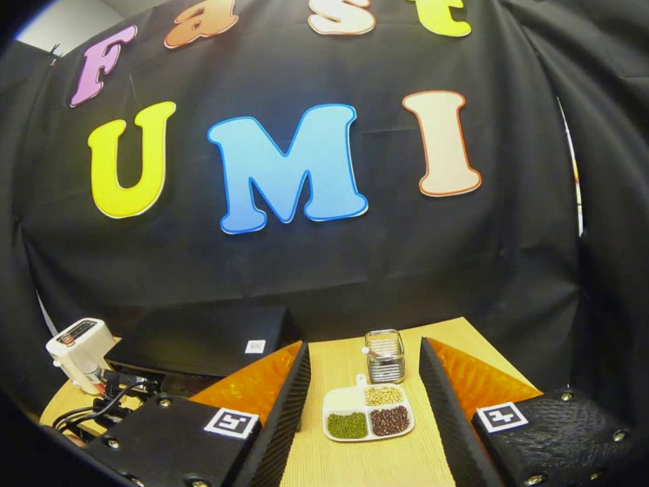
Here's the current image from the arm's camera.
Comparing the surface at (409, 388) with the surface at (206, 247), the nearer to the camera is the surface at (409, 388).
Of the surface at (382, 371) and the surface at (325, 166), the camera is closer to the surface at (382, 371).
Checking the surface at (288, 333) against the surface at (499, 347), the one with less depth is the surface at (288, 333).
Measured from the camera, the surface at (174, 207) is 64 centimetres away.
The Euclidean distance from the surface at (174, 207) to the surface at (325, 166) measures 40 centimetres.
